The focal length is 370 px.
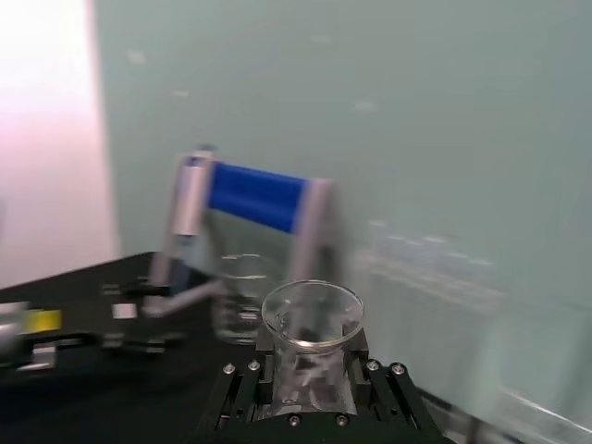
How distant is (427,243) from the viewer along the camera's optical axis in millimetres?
391

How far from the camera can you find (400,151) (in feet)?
1.46

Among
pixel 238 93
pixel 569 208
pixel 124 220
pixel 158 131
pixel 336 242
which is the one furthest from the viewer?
pixel 124 220

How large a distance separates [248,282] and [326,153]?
0.713 ft

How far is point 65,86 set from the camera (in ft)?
2.90

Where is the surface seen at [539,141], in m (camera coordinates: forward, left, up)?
(0.347, -0.237, 0.078)

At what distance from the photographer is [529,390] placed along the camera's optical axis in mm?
398

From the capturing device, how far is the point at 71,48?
87.1 cm

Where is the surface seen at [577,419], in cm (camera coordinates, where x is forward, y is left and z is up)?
(37.1, -29.1, -20.2)

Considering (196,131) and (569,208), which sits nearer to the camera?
(569,208)

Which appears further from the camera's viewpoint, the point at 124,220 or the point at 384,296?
the point at 124,220

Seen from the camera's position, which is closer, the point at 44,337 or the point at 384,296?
the point at 44,337

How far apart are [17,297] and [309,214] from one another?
1.919 feet

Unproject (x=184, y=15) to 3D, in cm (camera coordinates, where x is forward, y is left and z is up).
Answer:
(66.0, 19.9, 37.9)

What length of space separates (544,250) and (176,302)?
55.3 cm

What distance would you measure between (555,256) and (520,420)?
0.628 feet

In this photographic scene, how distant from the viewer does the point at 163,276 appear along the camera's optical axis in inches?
23.27

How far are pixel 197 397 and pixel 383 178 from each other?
1.192ft

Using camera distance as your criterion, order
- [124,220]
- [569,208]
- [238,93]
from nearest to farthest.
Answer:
[569,208]
[238,93]
[124,220]

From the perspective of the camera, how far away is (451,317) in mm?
438

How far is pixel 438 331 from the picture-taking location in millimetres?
454

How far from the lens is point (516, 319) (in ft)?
1.29

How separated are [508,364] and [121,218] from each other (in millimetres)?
971
